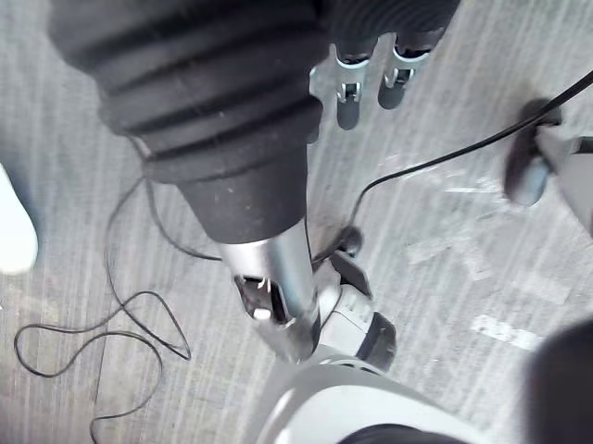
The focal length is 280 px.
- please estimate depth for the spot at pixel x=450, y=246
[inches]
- 24.3 in
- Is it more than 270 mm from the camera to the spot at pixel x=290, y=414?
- No
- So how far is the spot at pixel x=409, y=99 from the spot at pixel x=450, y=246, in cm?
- 32.5 cm
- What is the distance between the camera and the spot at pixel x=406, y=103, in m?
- 0.574 m
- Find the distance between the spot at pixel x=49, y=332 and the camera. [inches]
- 30.1 in
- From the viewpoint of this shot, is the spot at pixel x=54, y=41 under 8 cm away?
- No
